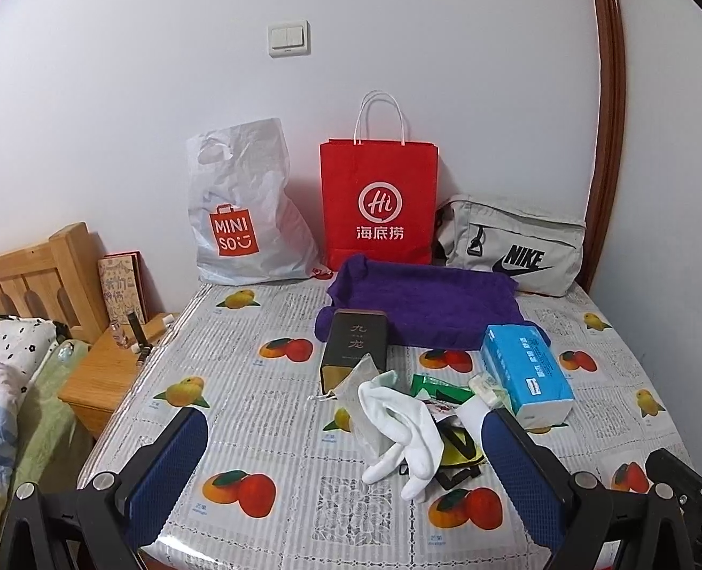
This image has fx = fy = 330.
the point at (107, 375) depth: 64.6 centimetres
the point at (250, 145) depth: 50.2 centimetres
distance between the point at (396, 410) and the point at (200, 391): 28.0 centimetres
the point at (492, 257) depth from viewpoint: 63.6 centimetres
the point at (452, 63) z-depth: 59.1 centimetres
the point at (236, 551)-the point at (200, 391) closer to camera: the point at (236, 551)
